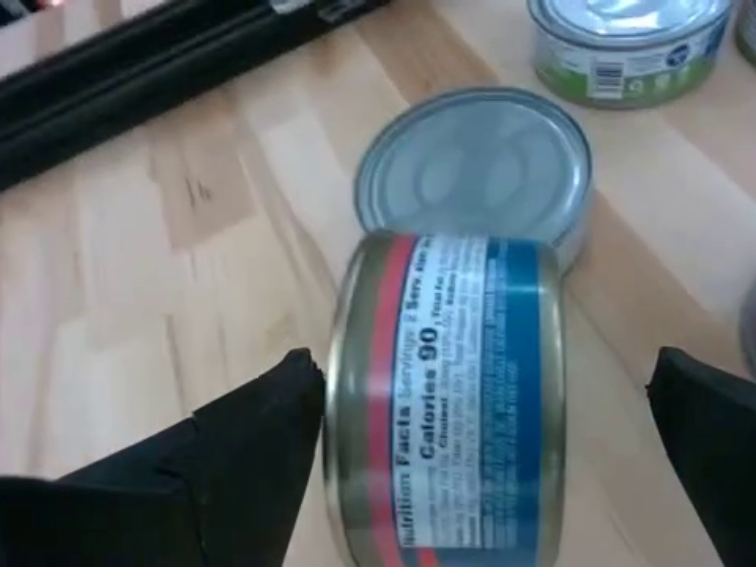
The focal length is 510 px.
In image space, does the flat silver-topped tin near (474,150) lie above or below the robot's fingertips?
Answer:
above
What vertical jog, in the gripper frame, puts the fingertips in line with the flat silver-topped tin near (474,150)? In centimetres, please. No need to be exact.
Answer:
4 up
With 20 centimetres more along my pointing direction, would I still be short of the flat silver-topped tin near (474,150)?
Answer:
nope
